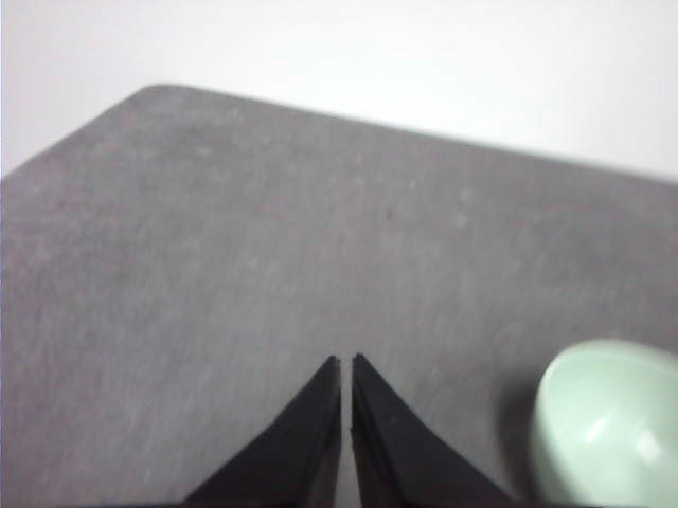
What's the depth to the surface at (390,361)?

Around 32.1 centimetres

How much distance separates the camera from the green bowl @ (610,429)?

Around 29.4 centimetres

Is the surface at (180,420) nearer the camera than the surface at (536,51), or is it the reverse?

The surface at (180,420)

Taking depth into account, what's the distance between the green bowl @ (610,429) and the surface at (172,465)?

Around 25.3 centimetres

Does the surface at (496,271) fall at a range of less than 33 centimetres from the camera?

Nope

